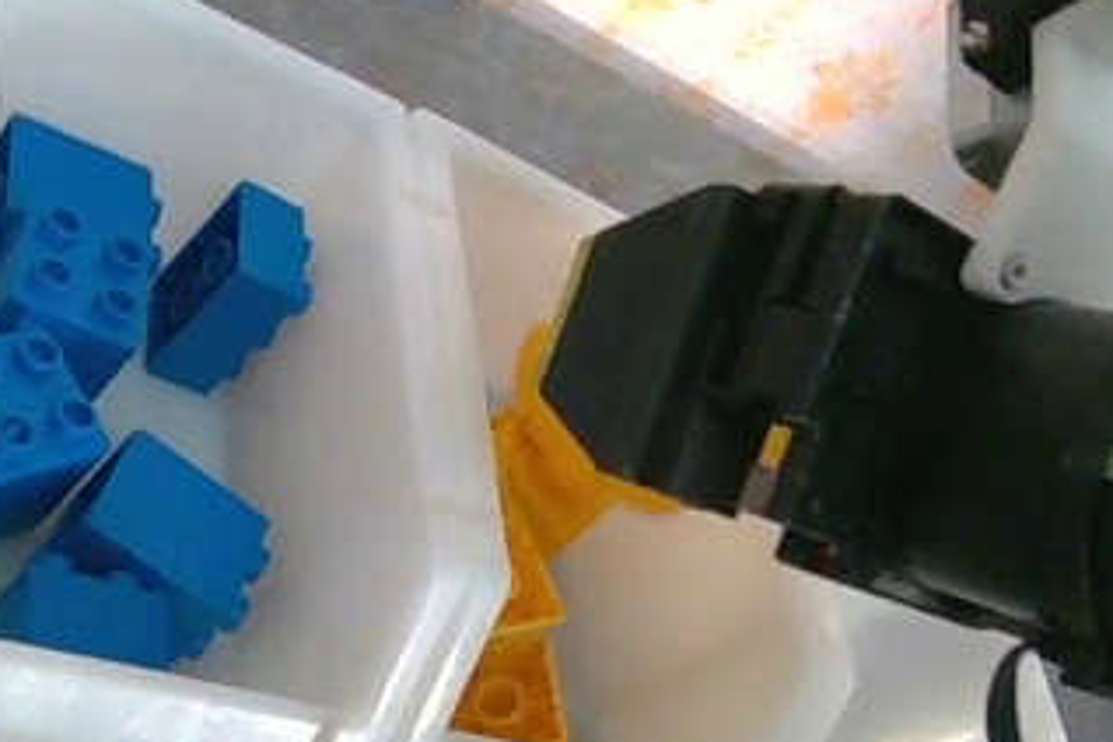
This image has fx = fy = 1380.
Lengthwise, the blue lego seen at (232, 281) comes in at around 57mm.
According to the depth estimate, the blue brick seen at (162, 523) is 304mm from the camera.
